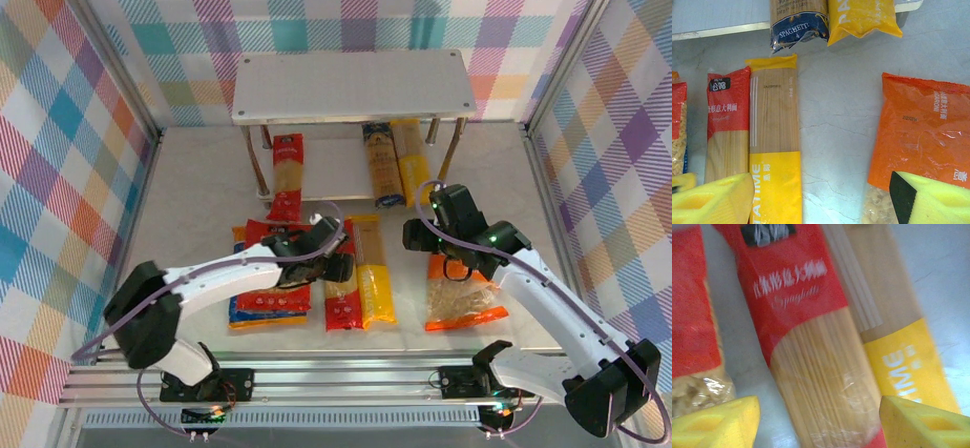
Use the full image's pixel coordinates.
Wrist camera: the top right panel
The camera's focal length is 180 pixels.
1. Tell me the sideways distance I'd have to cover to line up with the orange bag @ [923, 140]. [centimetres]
right by 11.7
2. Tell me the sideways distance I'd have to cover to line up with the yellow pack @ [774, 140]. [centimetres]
left by 6.7
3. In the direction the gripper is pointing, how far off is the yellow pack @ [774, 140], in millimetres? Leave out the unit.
154
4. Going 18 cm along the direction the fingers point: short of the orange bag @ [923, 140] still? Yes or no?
no
